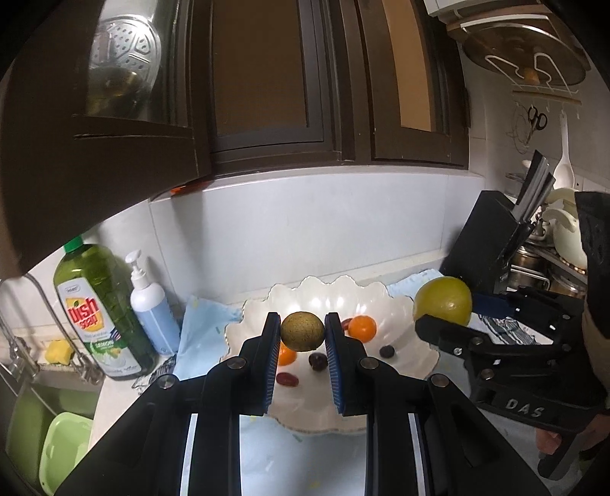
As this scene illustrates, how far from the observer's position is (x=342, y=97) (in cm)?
40.4

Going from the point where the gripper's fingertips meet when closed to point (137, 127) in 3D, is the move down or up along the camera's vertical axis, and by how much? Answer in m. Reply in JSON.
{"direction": "up", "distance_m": 0.147}

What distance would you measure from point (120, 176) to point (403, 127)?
52.2cm

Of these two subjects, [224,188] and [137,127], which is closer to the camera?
[137,127]

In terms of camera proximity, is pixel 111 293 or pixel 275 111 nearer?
pixel 111 293

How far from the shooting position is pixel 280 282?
0.42 meters

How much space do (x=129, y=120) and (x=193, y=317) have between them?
316 mm

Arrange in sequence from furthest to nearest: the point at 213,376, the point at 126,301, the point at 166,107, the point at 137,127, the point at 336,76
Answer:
the point at 336,76 > the point at 126,301 > the point at 166,107 > the point at 137,127 > the point at 213,376

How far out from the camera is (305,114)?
17.57 inches

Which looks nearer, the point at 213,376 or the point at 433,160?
the point at 213,376

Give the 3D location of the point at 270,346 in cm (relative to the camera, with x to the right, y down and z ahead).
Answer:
(-1.3, 3.5, 9.0)

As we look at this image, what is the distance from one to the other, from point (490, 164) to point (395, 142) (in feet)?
1.05

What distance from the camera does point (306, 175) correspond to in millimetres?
352

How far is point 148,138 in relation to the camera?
0.523 ft

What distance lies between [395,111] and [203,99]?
15.05 inches

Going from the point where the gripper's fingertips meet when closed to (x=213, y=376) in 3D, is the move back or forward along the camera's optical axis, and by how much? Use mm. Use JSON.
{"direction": "back", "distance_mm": 61}

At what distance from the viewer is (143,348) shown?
11.51 inches

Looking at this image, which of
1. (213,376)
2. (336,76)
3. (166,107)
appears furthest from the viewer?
(336,76)

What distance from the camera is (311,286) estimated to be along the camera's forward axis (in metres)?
0.41

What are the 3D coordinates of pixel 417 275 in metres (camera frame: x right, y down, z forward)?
(0.246, 0.035, 0.458)

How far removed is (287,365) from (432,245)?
1.404 ft

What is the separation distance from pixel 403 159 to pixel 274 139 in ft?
0.95

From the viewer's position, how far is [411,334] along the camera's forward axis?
0.30 meters

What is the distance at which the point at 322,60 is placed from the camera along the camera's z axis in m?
0.39

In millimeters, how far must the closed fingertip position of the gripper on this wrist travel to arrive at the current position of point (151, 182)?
176

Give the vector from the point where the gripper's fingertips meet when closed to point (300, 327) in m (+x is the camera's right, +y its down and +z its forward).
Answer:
(0.000, -0.002, -0.020)

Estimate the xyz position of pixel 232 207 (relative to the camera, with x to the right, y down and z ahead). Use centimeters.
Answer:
(-10.6, -7.9, 33.9)
